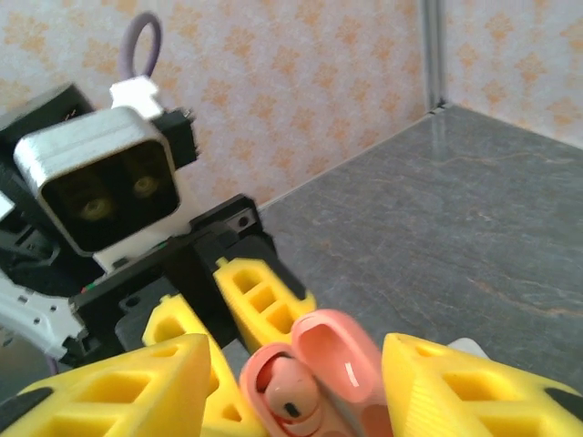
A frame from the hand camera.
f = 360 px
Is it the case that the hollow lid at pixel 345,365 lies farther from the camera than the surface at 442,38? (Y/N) N
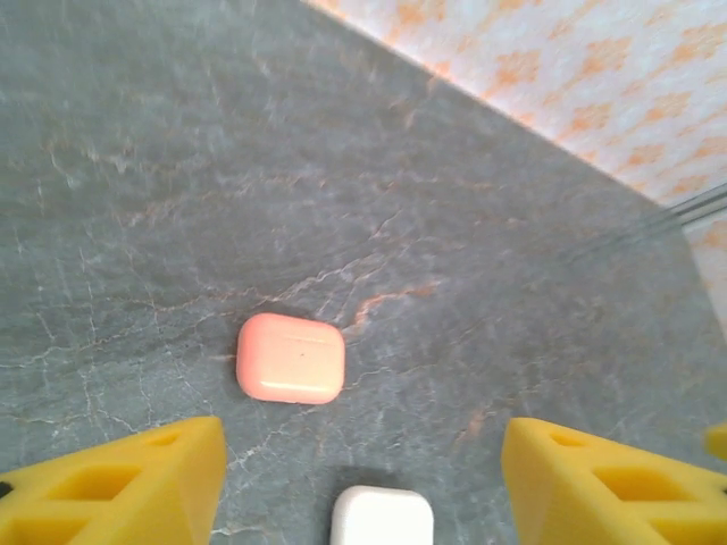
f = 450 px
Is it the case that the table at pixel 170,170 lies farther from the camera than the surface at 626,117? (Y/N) N
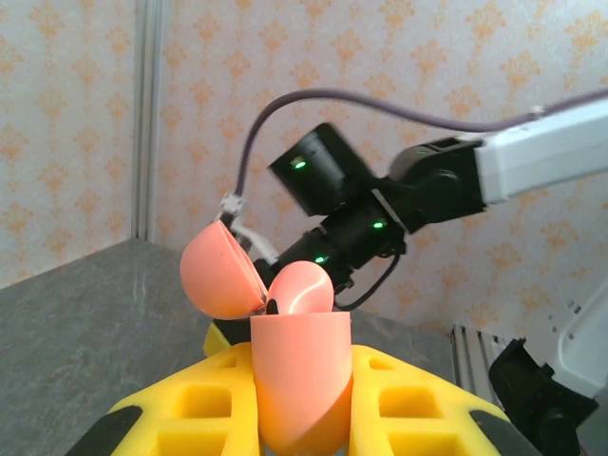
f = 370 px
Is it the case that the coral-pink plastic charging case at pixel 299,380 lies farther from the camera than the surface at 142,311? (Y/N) N
